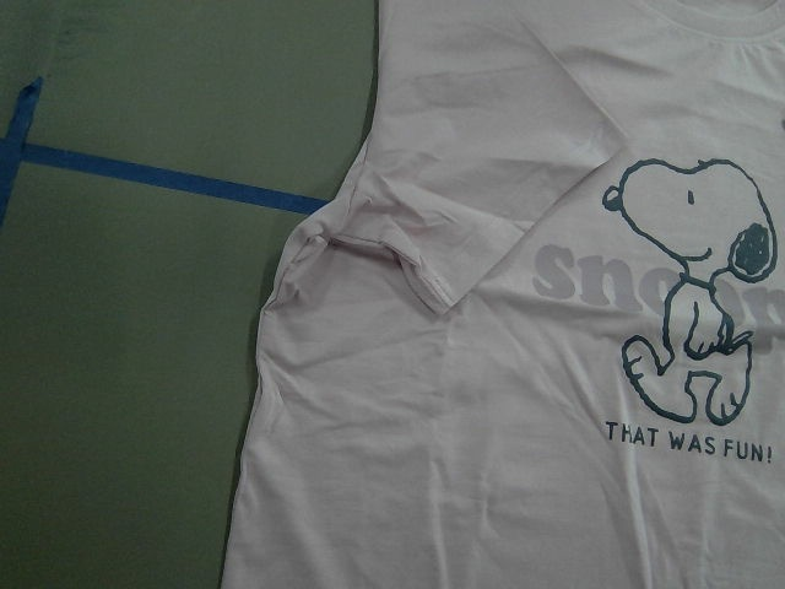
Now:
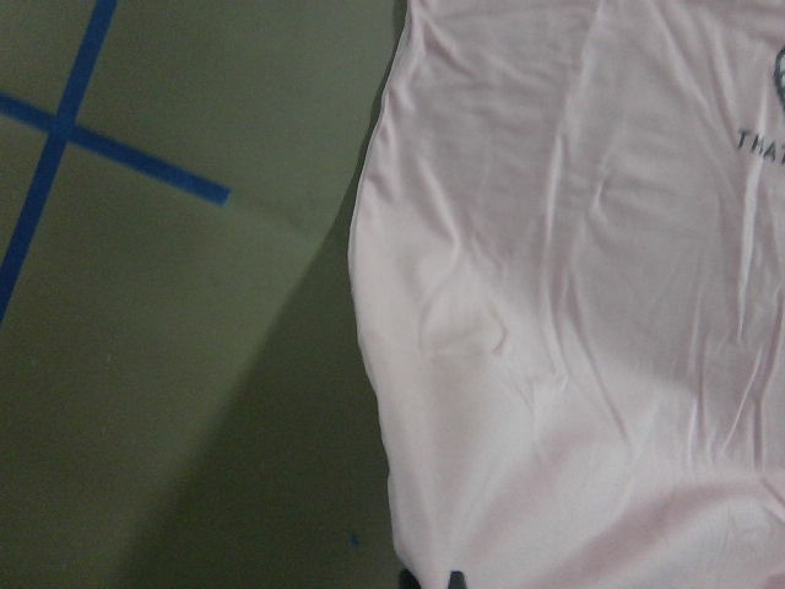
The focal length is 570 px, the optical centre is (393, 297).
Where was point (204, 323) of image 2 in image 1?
out of view
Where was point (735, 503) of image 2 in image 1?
out of view
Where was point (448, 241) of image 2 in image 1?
out of view
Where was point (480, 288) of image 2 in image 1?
out of view
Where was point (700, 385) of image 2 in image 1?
out of view
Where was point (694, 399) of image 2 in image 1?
out of view
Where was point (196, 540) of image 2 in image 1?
out of view
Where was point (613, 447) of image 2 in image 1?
out of view
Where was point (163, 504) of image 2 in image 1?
out of view
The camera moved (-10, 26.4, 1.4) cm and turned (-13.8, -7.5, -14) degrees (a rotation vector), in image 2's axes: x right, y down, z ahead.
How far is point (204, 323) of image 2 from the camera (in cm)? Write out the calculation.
Match in image 1: out of view, so can't triangulate
Estimated depth ≈ 31.7 cm
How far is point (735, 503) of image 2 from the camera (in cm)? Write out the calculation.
Match in image 1: out of view, so can't triangulate
Estimated depth ≈ 33.2 cm
